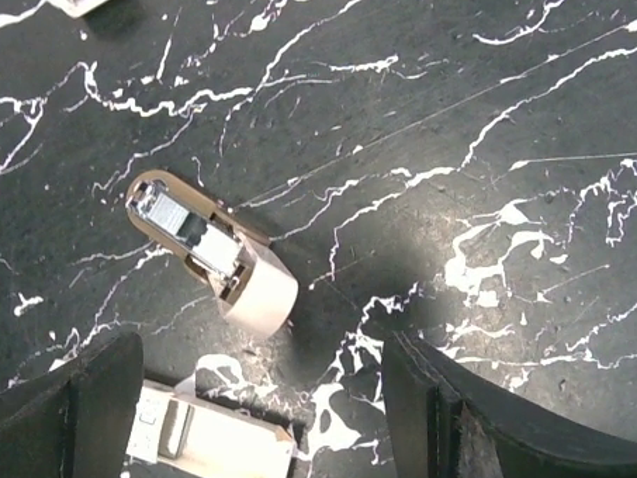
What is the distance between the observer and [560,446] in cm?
6.9

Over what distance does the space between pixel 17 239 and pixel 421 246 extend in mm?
183

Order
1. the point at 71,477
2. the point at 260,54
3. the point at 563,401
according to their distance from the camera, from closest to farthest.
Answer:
1. the point at 71,477
2. the point at 563,401
3. the point at 260,54

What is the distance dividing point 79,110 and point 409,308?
171 mm

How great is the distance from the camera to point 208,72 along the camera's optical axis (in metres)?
0.241

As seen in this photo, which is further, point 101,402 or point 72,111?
point 72,111

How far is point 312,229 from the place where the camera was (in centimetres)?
23.1

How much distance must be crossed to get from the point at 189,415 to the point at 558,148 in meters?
0.180

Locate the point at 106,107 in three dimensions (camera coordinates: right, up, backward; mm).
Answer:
(-95, 59, -247)

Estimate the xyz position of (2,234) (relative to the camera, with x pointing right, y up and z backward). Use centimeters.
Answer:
(-14.8, 0.2, -25.2)

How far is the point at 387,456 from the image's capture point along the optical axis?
8.67 inches

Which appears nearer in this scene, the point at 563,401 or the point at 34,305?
the point at 563,401

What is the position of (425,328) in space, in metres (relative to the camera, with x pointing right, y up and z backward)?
(0.043, -0.036, -0.222)

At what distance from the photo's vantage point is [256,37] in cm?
23.9

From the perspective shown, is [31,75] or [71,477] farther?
[31,75]

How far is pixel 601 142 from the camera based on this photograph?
217 millimetres

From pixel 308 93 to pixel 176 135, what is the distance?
6.0 centimetres

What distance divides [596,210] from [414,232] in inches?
2.70

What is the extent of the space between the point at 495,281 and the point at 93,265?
172mm

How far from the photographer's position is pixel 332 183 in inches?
9.08

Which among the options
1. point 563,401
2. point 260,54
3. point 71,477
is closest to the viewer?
point 71,477

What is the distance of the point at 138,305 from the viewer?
0.786 feet

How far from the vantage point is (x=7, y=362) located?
247 mm
